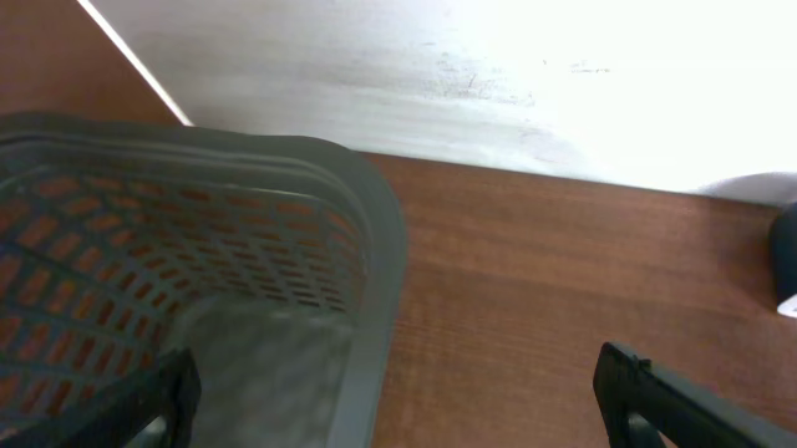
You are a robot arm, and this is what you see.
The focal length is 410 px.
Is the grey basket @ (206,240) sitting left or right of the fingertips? left
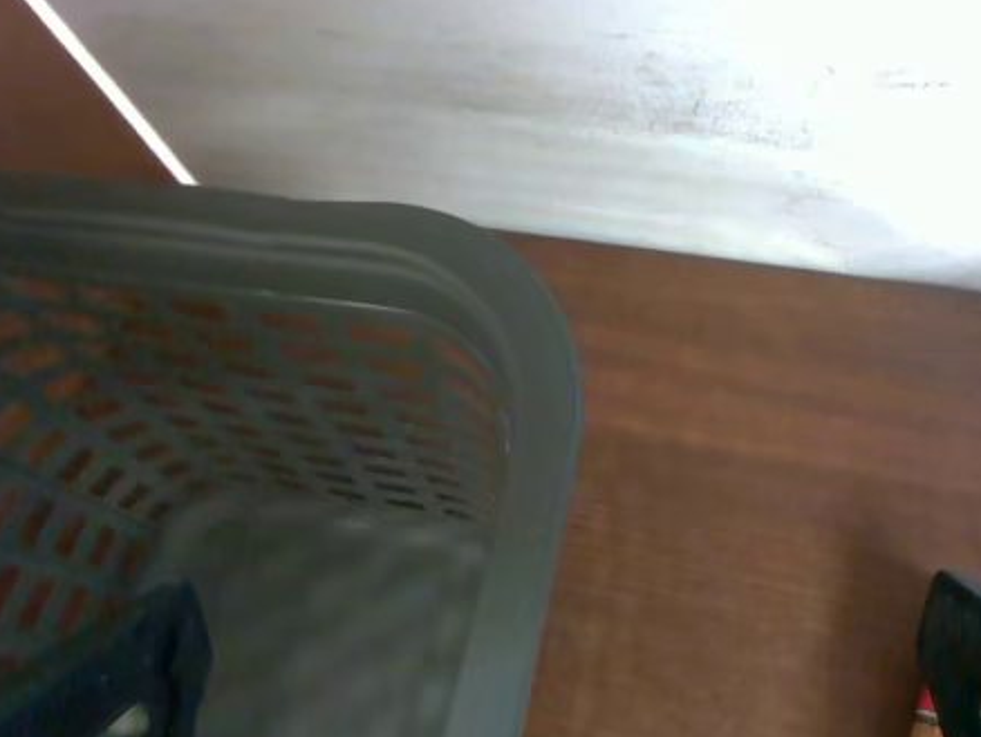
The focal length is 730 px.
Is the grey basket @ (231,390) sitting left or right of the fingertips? left
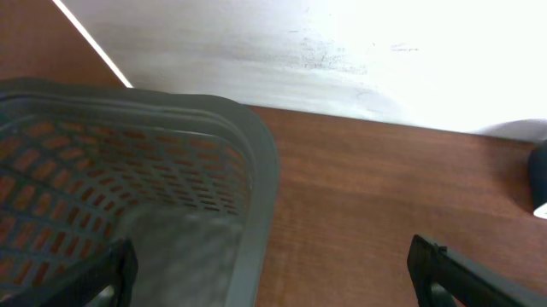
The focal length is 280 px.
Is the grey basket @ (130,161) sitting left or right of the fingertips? left
